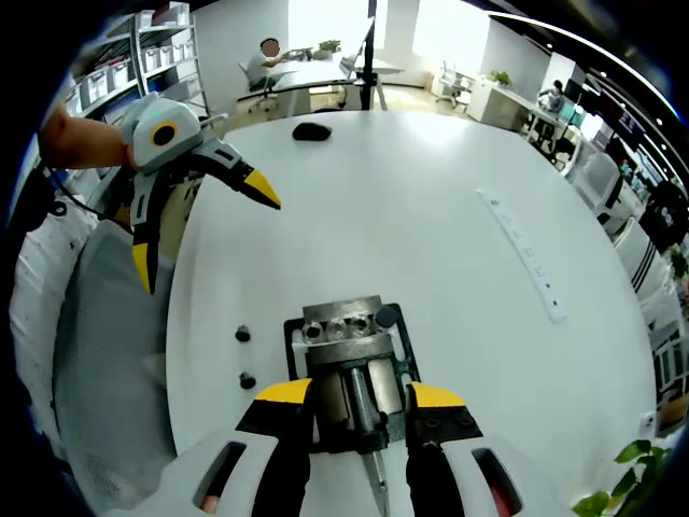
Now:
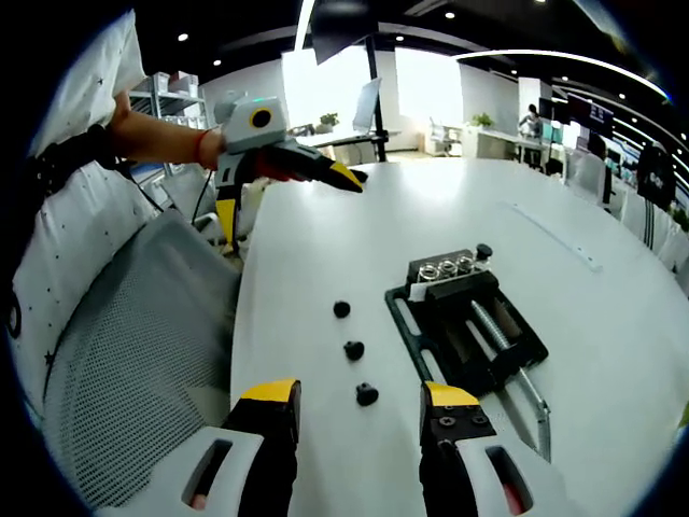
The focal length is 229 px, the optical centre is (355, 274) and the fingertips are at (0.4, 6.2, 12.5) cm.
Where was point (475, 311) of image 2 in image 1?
[352, 381]
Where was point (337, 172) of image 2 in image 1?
[252, 187]
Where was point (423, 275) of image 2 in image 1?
[306, 333]
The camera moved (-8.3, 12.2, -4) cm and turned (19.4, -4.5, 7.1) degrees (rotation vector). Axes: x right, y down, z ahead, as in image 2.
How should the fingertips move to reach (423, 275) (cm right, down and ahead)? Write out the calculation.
In image 1: (306, 333)
Lens distortion: small
Without the rotation = (306, 333) rotated by (-19.4, 4.5, -7.1) degrees = (332, 432)
Disparity in y = 432 − 275 = 157 px
Pixels from centre = 432 − 274 = 158 px
Depth = (focal length × move down − pixels from centre × move ahead) ÷ disparity = (229 × 12.2 − 158 × (-4)) ÷ 157 = (2793.8 − (-632)) ÷ 157 = 3425.8 ÷ 157 = 21.8 cm
Right of the camera ≈ 6.7 cm
Down from the camera ≈ 0.1 cm
From the fingertips = (right, down, depth) − fingertips = (6.7, 0.1, 21.8) − (0.4, 6.2, 12.5) = (6.3, -6.1, 9.3) cm
Between the fingers? no
